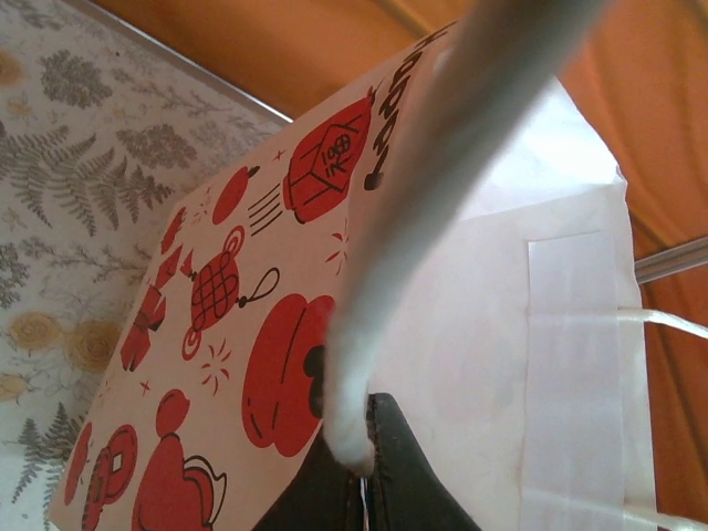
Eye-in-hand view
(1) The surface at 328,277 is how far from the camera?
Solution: Roughly 12.4 cm from the viewpoint.
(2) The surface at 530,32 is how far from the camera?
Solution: Roughly 11.8 cm from the viewpoint.
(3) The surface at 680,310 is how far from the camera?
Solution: Roughly 78.3 cm from the viewpoint.
